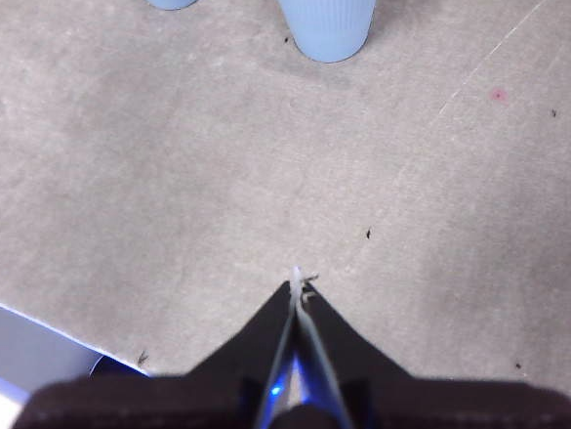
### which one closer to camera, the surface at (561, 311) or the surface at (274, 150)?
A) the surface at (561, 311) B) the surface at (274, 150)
A

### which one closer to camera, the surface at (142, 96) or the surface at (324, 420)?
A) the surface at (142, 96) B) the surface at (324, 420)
B

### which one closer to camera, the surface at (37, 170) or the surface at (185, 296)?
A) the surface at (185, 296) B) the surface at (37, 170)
A

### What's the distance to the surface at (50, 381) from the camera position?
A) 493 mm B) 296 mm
B

